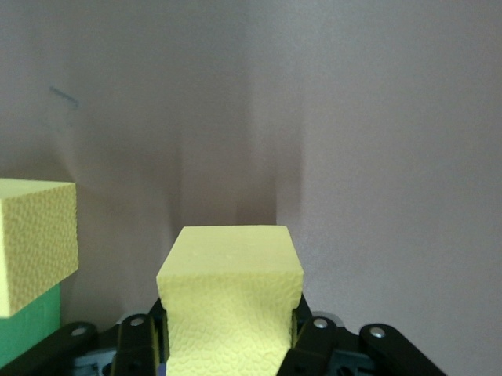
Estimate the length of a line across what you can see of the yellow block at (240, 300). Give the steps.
Real span: about 5.7 cm
Opposite edges: (161, 300), (298, 300)
Apparent span = 298 - 161 = 137 px
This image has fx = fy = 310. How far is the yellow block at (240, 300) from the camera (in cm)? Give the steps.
Depth = focal length * real span / apparent span = 310 * 5.7 / 137 = 12.9 cm
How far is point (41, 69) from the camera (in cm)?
18.9
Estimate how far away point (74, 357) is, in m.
0.100
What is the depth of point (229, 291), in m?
0.125
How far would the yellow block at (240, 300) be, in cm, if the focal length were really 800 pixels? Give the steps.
Depth = focal length * real span / apparent span = 800 * 5.7 / 137 = 33.3 cm
